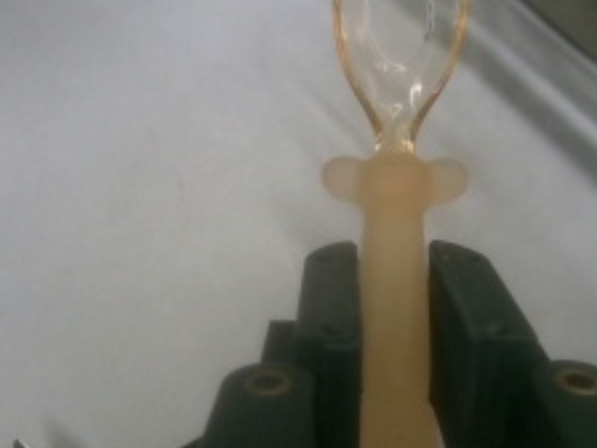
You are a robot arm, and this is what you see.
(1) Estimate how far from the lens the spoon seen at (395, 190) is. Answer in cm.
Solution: 9 centimetres.
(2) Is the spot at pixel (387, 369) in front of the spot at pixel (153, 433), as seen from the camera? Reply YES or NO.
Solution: YES.
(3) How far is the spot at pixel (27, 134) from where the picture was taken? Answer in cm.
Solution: 17 centimetres.
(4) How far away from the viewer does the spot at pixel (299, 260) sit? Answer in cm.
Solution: 14 centimetres.
